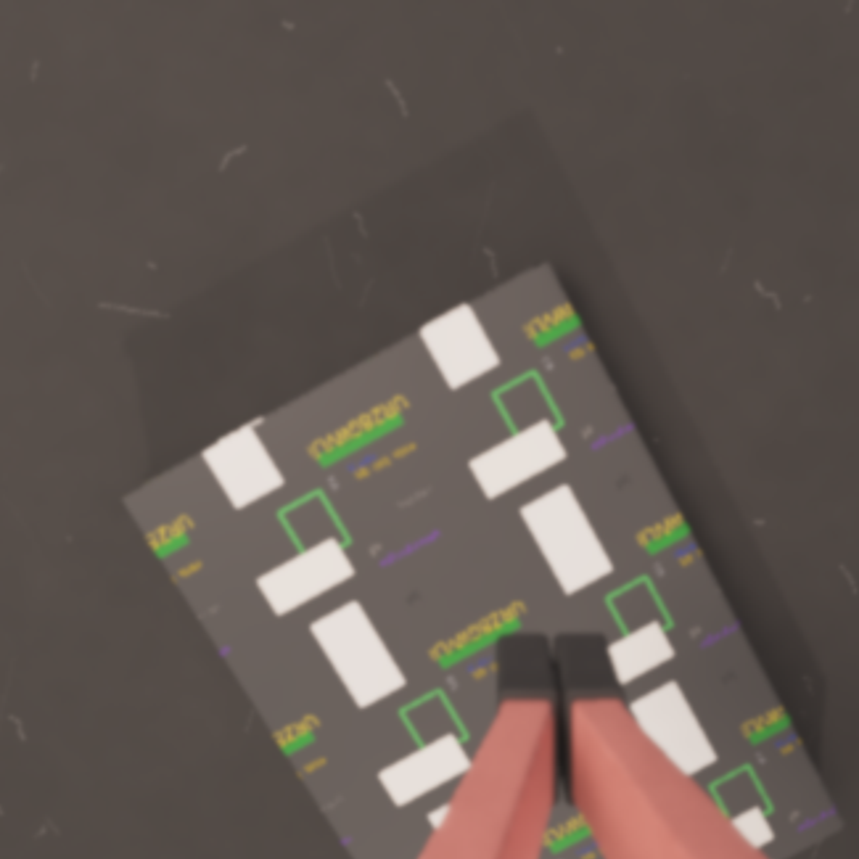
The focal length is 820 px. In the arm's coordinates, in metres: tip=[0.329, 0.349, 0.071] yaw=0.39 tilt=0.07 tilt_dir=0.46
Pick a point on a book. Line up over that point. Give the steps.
Book: pixel (450, 551)
Going straight down, the gripper lands at: (506, 541)
Offset right in the image ≈ -0.014 m
Offset up in the image ≈ -0.003 m
Image right, in the arm's axes = (cos(yaw), sin(yaw)) = (cos(0.39), sin(0.39)) = (0.925, 0.380)
Image up, in the arm's axes = (-sin(yaw), cos(yaw)) = (-0.380, 0.925)
Move = offset right × image right + offset up × image up = -0.014 × (0.925, 0.380) + (-0.003) × (-0.380, 0.925) = (-0.012, -0.008) m
Target = tip + move = (0.329, 0.349) + (-0.012, -0.008) = (0.317, 0.341) m
Distance to move = √((-0.012)² + (-0.008)²) = 0.014 m
Lined up already (within 0.02 m)? 0.014 < 0.02, so yes
